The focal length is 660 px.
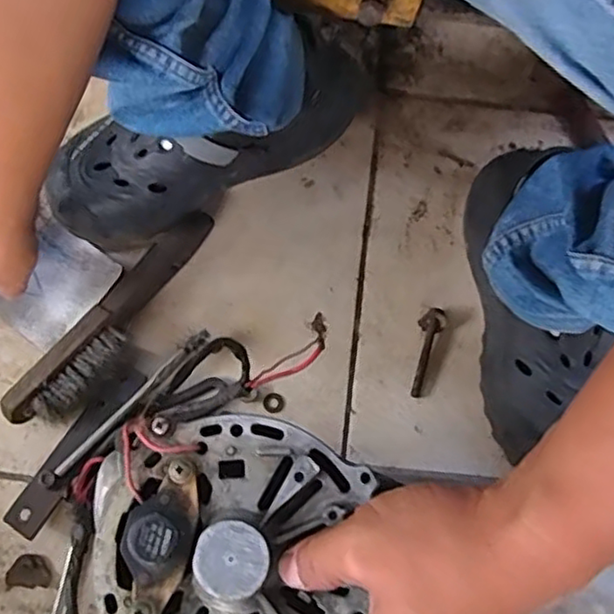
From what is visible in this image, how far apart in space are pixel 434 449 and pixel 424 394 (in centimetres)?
4.7

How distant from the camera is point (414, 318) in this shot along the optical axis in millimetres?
597

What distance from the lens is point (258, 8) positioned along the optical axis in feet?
1.51

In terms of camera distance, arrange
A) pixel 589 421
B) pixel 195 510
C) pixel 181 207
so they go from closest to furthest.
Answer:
1. pixel 589 421
2. pixel 195 510
3. pixel 181 207

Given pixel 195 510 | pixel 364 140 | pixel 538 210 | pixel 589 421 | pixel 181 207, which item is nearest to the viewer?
pixel 589 421

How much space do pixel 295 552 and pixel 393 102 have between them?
0.49 metres

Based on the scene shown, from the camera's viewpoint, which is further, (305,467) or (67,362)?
(67,362)

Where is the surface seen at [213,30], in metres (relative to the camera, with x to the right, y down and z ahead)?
(-0.062, -0.180, 0.436)

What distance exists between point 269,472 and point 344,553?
7.1 cm

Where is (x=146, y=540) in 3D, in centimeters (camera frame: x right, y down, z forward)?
(-7.4, 10.7, 29.0)

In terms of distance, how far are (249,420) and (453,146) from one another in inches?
16.56

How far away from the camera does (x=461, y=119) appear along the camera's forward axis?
2.166 feet

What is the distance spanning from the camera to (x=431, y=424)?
1.868 ft

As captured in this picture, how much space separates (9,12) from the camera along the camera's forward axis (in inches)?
11.08

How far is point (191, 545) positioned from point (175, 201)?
1.113ft

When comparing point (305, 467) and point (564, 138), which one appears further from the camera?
point (564, 138)

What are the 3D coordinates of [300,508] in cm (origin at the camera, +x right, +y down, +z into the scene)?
(-0.4, 9.6, 30.8)

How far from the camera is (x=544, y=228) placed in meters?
0.50

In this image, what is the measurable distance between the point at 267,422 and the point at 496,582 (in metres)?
0.13

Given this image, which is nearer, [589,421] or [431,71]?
[589,421]

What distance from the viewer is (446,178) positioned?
25.03 inches

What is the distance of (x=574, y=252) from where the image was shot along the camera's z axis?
42.1cm

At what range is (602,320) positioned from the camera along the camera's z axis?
1.487ft
